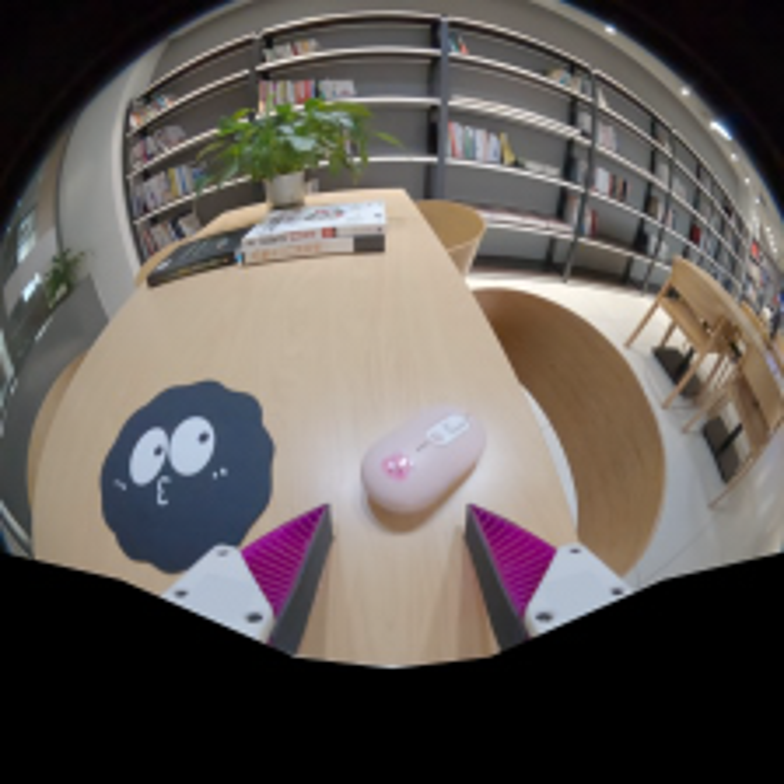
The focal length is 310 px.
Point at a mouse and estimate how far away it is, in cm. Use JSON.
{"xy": [421, 460], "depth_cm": 19.2}
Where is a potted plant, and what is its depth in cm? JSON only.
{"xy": [274, 148], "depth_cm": 44.4}
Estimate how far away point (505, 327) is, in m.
0.50
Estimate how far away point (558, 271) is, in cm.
217.8
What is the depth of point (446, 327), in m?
0.35
